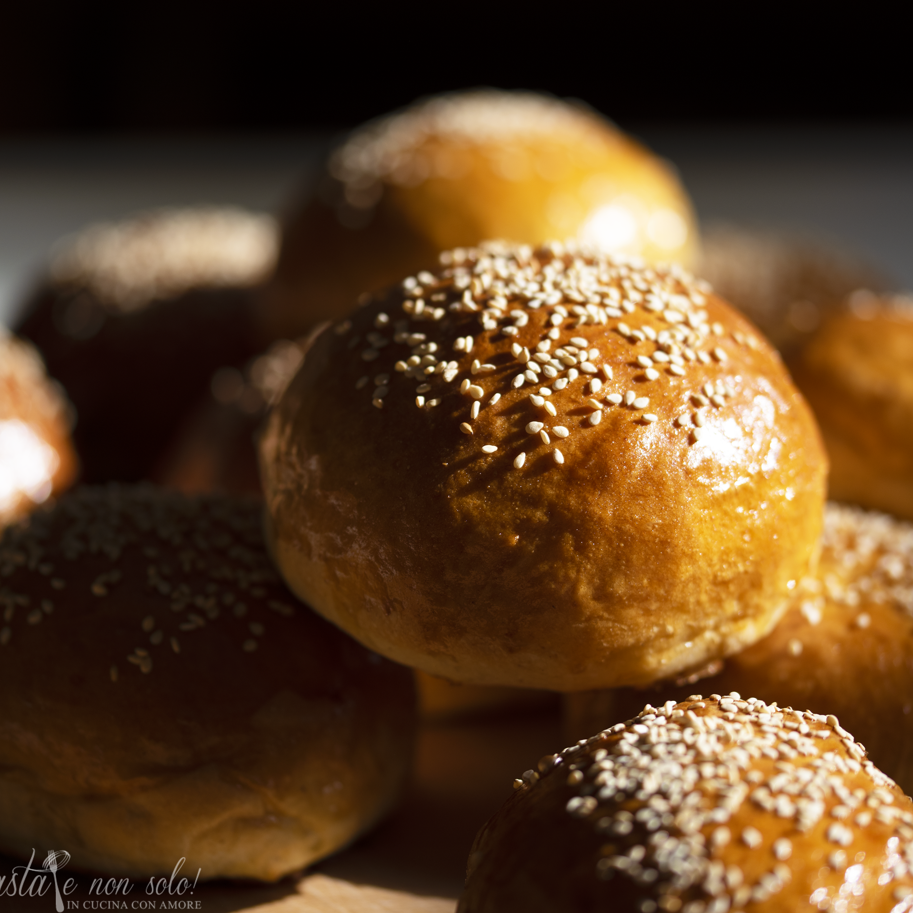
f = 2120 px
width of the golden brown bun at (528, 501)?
I'd estimate 9.2 centimeters.
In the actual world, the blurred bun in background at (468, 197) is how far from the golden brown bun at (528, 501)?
13.1 centimeters or so.
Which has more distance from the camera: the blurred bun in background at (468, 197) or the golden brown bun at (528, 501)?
The blurred bun in background is the farther one.
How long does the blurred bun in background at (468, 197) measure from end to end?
It measures roughly 8.6 centimeters.
